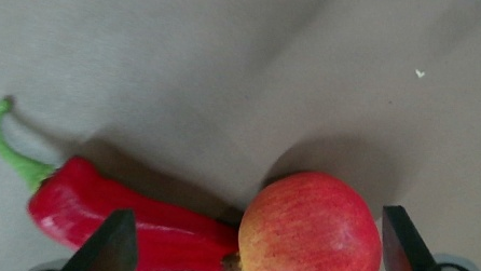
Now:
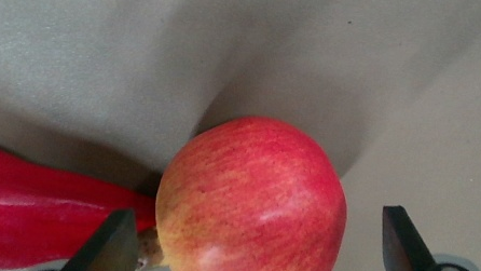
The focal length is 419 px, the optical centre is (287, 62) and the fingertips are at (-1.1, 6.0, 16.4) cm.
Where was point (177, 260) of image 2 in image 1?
out of view
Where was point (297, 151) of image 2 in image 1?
[346, 207]
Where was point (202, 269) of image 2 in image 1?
out of view
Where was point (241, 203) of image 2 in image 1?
[305, 245]
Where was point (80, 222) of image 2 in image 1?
[182, 245]
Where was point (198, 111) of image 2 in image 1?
[270, 162]
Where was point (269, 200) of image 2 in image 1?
[325, 244]
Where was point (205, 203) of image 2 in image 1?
[279, 243]
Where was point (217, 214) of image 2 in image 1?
[288, 252]
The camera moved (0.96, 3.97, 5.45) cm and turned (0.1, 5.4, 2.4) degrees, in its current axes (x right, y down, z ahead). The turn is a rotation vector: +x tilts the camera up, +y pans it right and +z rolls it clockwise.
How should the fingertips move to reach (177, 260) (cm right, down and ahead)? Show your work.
Same point in image 1: out of view, so can't triangulate
Estimated depth ≈ 15.3 cm
Right of the camera = (x - centre x) · depth / focal length = (177 - 287) · 15.3 / 419 = -4.0 cm
Down from the camera = (y - centre y) · depth / focal length = (260 - 62) · 15.3 / 419 = 7.2 cm
Offset = (right, down, depth) - fingertips = (-4.0, 7.2, 15.3) - (-1.1, 6.0, 16.4) = (-2.9, 1.2, -1.1) cm
If I closed now, would that point be between the fingertips? maybe
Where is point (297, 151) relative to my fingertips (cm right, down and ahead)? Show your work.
Same point in image 1: (346, 207)
Lens distortion: small
Corrected for the turn = (346, 207) rotated by (-0.1, -5.4, -2.4) degrees = (312, 205)
Parallax in y = 205 - 151 = 54 px
Pixels from centre = 205 - 62 = 143 px
Depth = (focal length · move down - pixels from centre · move ahead) / parallax = (419 · 3.97 - 143 · 5.45) / 54 = (1663.43 - 779.35) / 54 = 884.08 / 54 = 16.4 cm
Right of the camera = (x - centre x) · depth / focal length = (297 - 287) · 16.4 / 419 = 0.4 cm
Down from the camera = (y - centre y) · depth / focal length = (151 - 62) · 16.4 / 419 = 3.5 cm
Offset = (right, down, depth) - fingertips = (0.4, 3.5, 16.4) - (-1.1, 6.0, 16.4) = (1.5, -2.5, 0.0) cm
If I closed now, would that point be between the fingertips? no
